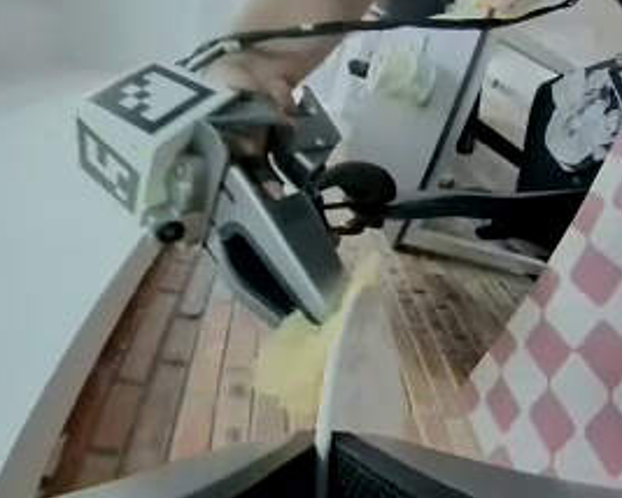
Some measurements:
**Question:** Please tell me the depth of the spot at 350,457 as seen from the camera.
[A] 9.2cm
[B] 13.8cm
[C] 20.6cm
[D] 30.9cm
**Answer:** [A]

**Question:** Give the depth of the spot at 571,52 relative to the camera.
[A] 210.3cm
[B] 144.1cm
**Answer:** [B]

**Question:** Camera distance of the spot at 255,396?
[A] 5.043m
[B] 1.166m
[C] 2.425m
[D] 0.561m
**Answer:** [D]

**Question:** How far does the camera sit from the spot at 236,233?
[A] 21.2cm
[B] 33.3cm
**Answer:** [A]

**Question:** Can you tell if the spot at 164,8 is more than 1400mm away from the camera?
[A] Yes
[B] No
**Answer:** [A]

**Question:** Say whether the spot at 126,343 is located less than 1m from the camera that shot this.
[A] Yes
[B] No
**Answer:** [A]

